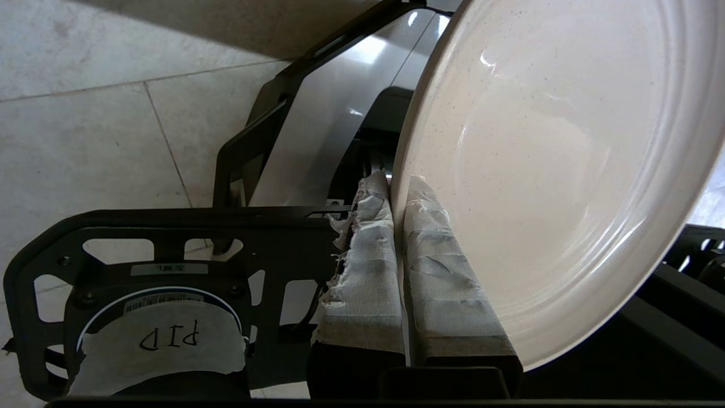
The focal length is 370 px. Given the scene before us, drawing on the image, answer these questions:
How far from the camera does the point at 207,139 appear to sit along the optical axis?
25.22 inches

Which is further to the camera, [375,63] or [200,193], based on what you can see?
[200,193]

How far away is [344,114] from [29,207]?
558mm

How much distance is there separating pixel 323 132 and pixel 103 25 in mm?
360

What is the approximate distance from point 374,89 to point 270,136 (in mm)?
137

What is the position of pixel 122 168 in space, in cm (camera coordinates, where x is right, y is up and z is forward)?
(-40.5, 7.0, 61.7)

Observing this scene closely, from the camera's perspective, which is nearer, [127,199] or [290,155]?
[290,155]

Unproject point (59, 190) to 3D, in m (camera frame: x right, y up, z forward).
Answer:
(-0.499, 0.031, 0.599)

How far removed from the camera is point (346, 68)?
41.4 centimetres

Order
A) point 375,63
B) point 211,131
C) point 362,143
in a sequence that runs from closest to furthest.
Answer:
1. point 375,63
2. point 362,143
3. point 211,131

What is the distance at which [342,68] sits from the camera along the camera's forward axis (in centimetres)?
41.4

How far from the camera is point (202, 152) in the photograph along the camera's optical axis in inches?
25.64

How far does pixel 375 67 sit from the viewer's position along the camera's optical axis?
418mm

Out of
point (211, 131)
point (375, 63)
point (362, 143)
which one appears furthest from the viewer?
point (211, 131)

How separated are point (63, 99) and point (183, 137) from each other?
16.7 cm

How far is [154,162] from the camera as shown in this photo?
0.630 meters

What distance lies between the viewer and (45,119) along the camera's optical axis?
0.541m

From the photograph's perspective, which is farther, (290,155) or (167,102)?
(167,102)

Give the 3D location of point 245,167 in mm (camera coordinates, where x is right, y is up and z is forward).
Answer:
(-152, 55, 479)

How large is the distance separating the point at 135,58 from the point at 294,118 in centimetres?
30.1

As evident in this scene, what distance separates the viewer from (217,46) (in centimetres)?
57.1

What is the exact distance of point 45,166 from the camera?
0.574m

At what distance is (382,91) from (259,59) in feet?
0.912
